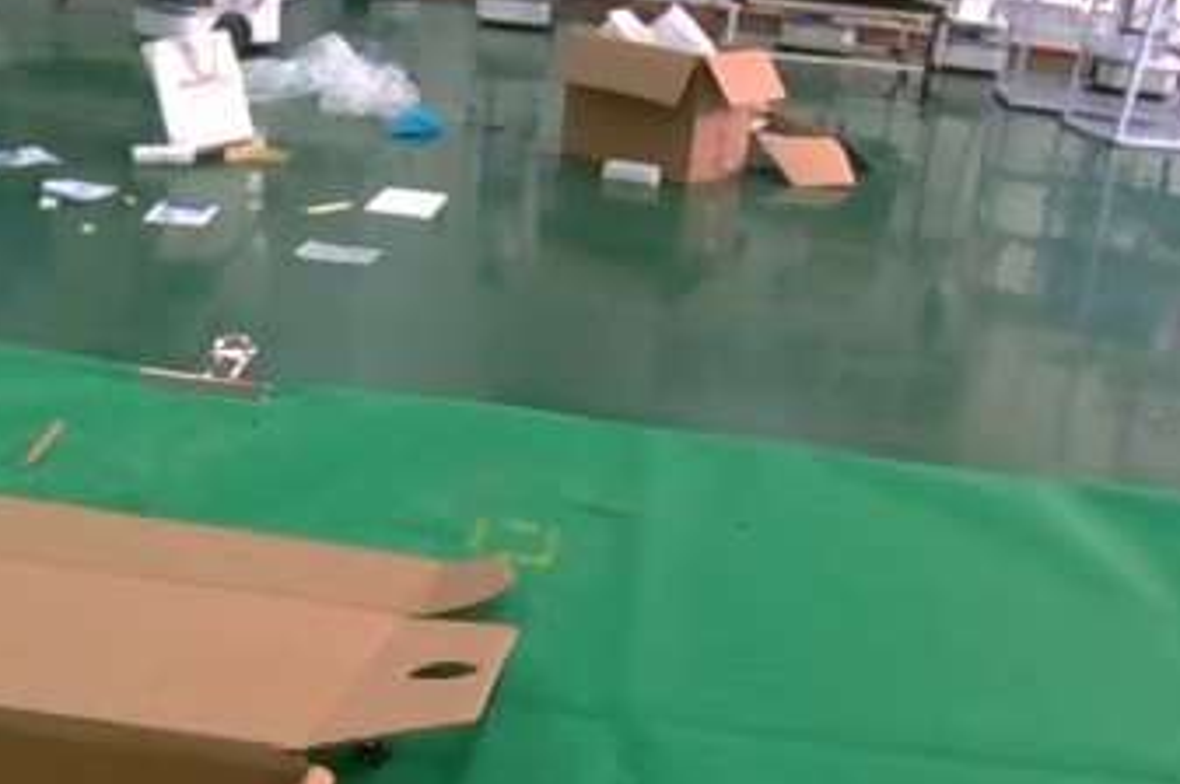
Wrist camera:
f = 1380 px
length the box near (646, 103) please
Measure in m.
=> Somewhere around 0.57m.
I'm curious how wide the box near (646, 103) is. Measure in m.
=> It measures about 0.35m.
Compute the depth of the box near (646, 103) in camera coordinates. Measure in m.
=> 4.15m or so.
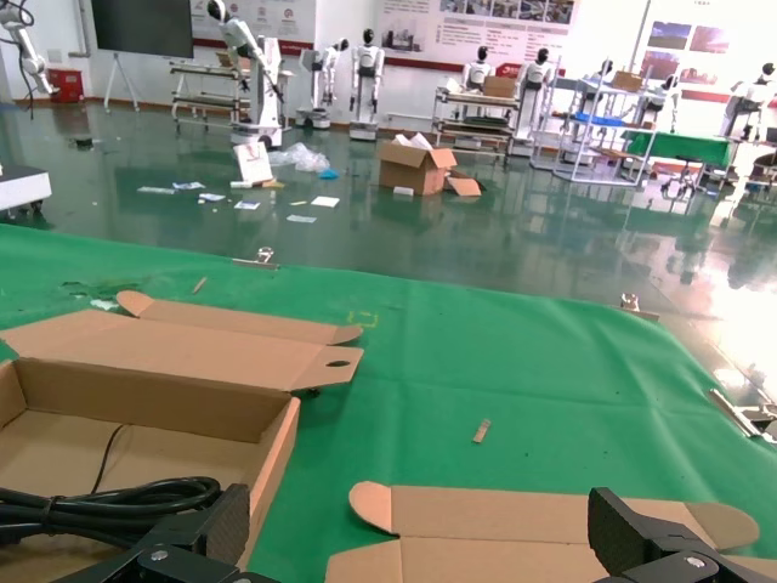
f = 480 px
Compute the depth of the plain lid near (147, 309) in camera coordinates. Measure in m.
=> 0.58m or so.
